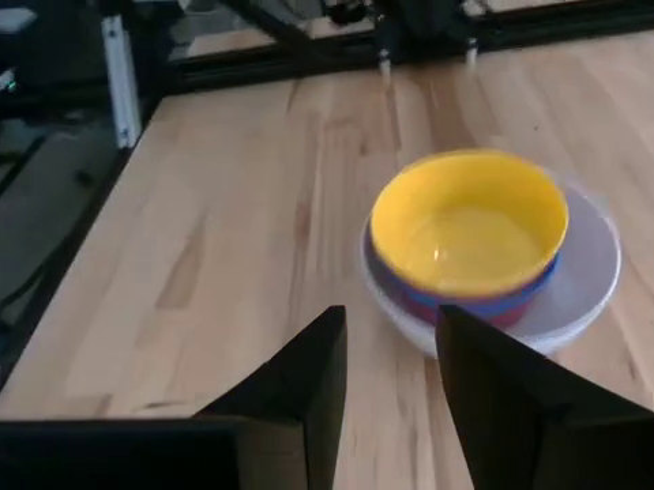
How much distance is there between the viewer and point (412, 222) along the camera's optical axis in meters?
0.317

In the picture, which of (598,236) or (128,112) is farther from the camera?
(128,112)

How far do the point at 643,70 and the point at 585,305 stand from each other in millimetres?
384

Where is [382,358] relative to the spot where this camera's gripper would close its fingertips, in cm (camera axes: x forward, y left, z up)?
(19.4, -2.1, -5.9)

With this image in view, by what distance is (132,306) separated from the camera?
0.379 metres

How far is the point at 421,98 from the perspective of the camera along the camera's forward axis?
0.509 m

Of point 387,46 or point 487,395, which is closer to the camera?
point 487,395

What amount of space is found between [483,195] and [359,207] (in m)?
0.126

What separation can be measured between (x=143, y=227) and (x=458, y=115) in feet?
1.137

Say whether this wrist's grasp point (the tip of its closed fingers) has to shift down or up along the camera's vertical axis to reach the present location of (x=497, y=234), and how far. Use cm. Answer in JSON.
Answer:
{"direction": "up", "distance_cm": 2.6}

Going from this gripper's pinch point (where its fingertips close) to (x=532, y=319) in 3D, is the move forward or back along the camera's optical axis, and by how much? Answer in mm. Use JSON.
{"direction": "forward", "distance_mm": 137}

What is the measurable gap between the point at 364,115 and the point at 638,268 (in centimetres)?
31.8

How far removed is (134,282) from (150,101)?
0.322 metres

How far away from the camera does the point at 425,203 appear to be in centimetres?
31.9

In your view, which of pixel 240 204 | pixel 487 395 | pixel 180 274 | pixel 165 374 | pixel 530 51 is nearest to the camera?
pixel 487 395

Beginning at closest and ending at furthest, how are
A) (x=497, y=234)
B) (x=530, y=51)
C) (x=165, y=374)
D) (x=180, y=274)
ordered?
(x=497, y=234), (x=165, y=374), (x=180, y=274), (x=530, y=51)

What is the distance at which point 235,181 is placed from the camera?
46.9 cm

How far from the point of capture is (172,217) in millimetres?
452

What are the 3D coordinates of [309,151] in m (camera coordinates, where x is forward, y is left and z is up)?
(0.480, 0.017, 0.100)

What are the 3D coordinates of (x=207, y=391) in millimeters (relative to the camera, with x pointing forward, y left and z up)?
(312, 82, -102)

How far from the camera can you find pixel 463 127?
45.8cm

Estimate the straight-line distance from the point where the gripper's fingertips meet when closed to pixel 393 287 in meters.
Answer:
0.158

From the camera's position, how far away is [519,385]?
0.209ft

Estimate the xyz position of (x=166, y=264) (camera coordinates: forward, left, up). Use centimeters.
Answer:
(40.5, 14.2, -1.8)

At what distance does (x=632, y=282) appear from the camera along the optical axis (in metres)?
0.301

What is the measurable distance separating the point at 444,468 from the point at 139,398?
0.212m
